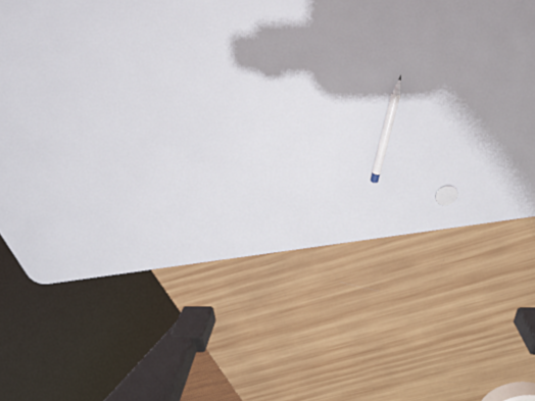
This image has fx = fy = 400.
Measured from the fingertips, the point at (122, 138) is 11 in away.
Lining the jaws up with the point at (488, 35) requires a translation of 4 in right and 2 in up.
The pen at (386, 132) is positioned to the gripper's right.
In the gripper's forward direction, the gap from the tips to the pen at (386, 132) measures 9 in.
